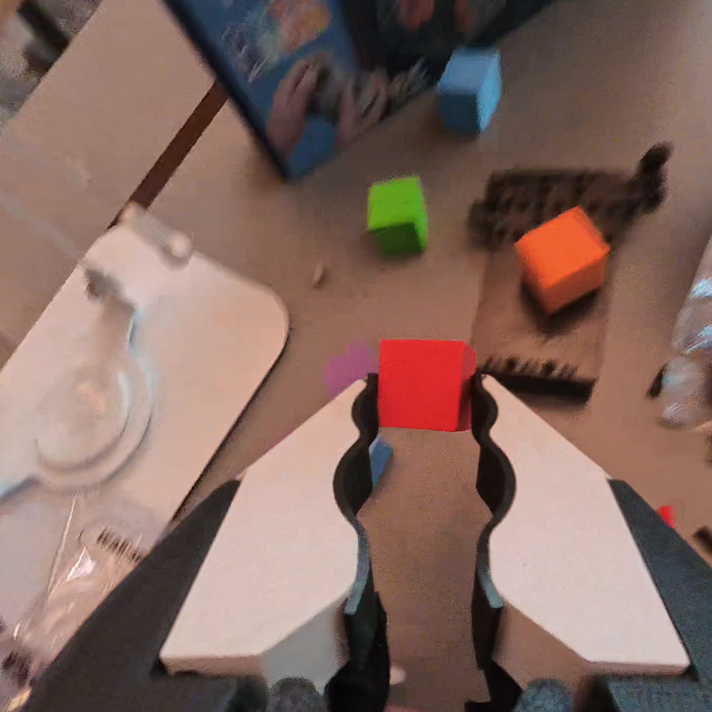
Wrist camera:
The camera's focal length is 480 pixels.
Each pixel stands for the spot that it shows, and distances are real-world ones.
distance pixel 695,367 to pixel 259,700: 213 mm
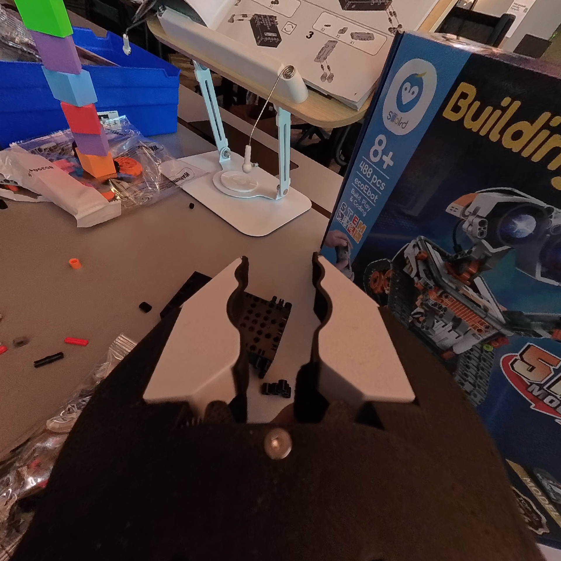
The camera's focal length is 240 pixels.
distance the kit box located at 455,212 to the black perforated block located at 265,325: 171 mm
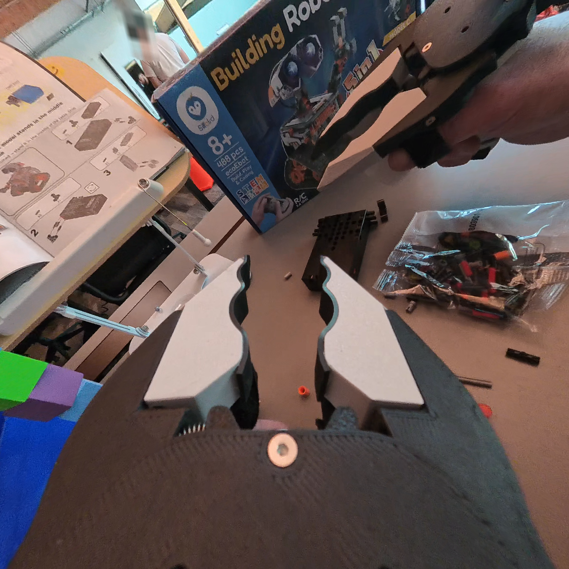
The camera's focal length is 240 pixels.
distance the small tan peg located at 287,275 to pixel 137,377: 260 mm
